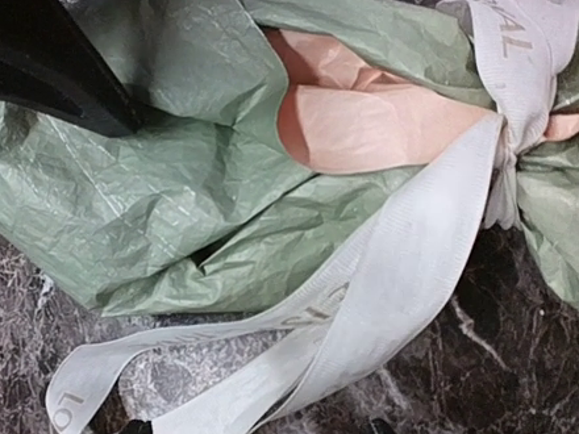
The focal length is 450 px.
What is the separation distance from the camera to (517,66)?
0.097 m

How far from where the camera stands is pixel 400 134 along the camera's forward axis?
0.352 ft

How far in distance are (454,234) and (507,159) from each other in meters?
0.025

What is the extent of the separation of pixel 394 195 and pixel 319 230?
3.0 cm

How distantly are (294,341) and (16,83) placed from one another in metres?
0.117

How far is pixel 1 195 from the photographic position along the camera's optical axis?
12.4 cm

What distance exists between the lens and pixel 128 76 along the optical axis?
4.84 inches

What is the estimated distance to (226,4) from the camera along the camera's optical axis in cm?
12.0

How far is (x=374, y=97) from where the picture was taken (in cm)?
11.1

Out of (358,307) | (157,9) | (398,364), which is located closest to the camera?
(358,307)

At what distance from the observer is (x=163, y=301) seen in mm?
137

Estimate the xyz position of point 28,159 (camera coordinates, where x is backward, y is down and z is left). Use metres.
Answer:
(-0.123, -0.018, 0.081)

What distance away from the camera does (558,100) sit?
101 millimetres

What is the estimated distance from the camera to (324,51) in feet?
0.388

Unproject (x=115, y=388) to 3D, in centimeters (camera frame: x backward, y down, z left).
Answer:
(-16.4, 7.0, 7.0)

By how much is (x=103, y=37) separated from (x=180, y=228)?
6.3cm

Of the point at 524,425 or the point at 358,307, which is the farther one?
the point at 524,425

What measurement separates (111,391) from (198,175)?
10.2 cm

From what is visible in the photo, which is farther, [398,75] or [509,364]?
[509,364]

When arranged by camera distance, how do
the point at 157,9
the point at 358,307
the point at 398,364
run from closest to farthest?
the point at 358,307, the point at 157,9, the point at 398,364

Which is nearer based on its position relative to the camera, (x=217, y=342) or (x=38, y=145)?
(x=38, y=145)

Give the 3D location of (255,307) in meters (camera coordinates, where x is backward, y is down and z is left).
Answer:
(-0.141, 0.029, 0.011)

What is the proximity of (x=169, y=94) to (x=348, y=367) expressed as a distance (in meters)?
0.089
